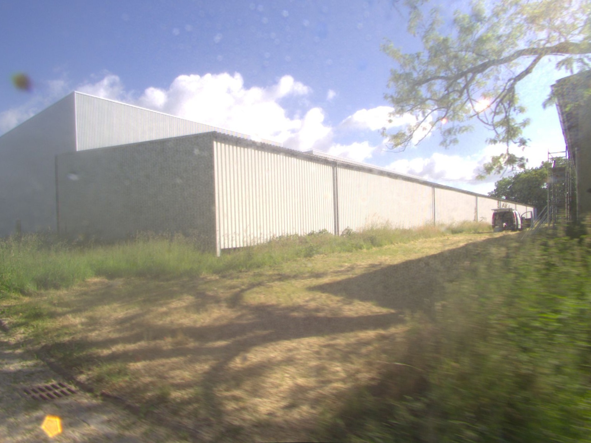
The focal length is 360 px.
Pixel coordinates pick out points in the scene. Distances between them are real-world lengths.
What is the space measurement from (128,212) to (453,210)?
29258 mm

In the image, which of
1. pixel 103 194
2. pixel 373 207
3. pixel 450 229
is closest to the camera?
pixel 103 194

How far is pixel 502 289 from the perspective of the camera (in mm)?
3255

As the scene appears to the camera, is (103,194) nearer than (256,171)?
No

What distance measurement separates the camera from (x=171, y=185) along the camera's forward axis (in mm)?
14143

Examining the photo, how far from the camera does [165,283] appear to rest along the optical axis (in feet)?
27.7

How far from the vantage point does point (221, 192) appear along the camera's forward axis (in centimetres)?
1263

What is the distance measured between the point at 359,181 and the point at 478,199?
94.9 feet

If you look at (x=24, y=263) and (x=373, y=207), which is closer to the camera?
(x=24, y=263)

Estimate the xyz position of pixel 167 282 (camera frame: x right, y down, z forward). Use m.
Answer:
(-2.97, 1.36, 8.44)

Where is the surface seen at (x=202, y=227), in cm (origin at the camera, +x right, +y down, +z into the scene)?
(-330, 20, 1294)

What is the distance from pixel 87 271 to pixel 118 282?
0.81 m

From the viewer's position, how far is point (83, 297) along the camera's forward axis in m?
7.63

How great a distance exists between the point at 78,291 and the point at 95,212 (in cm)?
1137

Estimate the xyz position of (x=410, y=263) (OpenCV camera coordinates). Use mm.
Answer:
(3551, 1254, 11097)

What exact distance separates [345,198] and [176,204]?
8852 mm

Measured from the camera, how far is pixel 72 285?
336 inches

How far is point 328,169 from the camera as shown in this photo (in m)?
18.0

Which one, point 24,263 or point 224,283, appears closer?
point 224,283

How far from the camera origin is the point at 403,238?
19.8 m

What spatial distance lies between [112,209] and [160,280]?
32.2 feet

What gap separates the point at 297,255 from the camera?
40.5 feet

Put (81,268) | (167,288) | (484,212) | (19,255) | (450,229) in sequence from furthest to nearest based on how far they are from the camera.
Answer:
(484,212) → (450,229) → (19,255) → (81,268) → (167,288)
